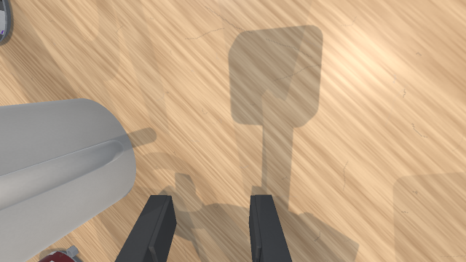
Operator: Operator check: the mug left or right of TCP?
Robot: left
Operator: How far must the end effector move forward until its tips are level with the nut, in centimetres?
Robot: 4.6 cm
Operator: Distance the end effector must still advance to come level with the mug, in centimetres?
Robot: 1.1 cm
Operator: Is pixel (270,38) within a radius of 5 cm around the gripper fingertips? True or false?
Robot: false
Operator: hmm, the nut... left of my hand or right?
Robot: left
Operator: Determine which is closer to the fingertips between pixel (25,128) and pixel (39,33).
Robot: pixel (25,128)
